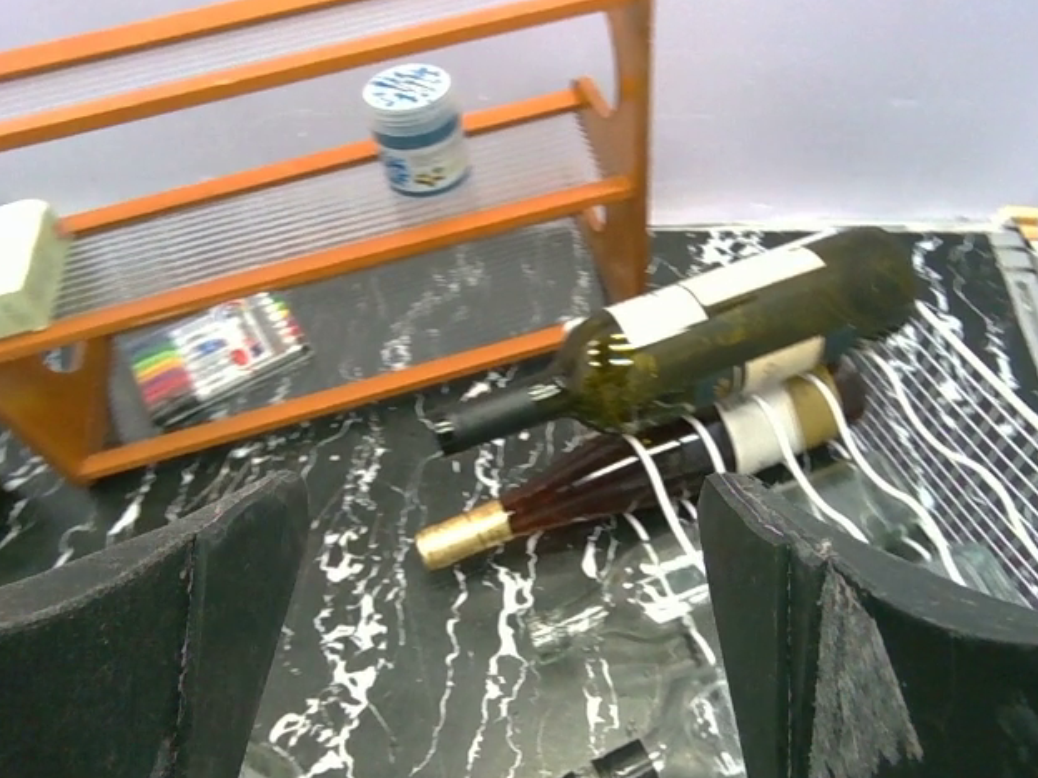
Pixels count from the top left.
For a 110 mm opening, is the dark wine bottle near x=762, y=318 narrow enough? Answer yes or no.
Yes.
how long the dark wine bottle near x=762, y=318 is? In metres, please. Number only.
0.289
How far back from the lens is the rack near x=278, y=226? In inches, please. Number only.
21.1
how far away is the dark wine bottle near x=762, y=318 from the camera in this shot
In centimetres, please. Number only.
40.0
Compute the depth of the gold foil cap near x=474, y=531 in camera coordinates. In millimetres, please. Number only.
483
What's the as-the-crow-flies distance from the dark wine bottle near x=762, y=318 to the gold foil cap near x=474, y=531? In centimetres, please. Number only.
22.9
